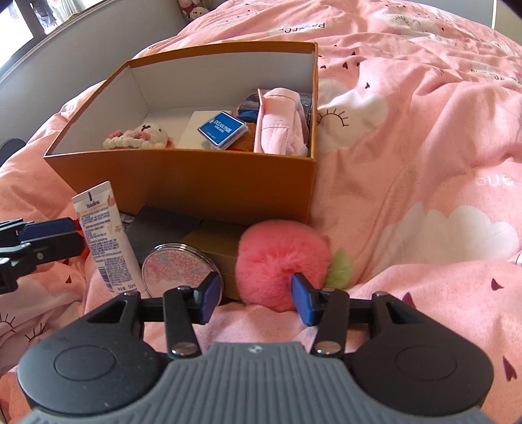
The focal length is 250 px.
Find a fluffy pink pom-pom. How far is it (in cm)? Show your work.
Pixel: (274, 249)
Edge pixels: (238, 254), (325, 277)
Span in pixels = √((325 - 238)² + (277 - 254)²) = 90 px
Actual span ≈ 6.7 cm
Depth = focal length × actual span / span in pixels = 250 × 6.7 / 90 = 18.6 cm
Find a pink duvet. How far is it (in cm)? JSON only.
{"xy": [419, 178], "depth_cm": 18.7}
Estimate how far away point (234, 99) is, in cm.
34.7
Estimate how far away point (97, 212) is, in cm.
17.5
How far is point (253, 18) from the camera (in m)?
0.525
